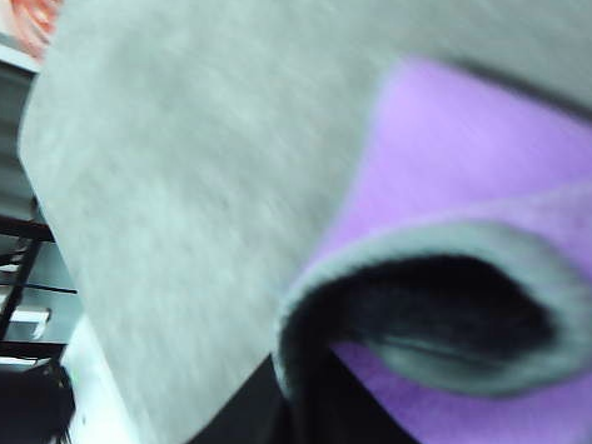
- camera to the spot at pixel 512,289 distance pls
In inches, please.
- 5.7 in
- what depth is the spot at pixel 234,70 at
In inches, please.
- 13.5 in
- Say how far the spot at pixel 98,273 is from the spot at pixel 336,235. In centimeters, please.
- 26.4 cm
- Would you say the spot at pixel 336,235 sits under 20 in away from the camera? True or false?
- true
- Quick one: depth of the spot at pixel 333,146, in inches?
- 10.4 in
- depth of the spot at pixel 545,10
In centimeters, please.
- 19.4 cm
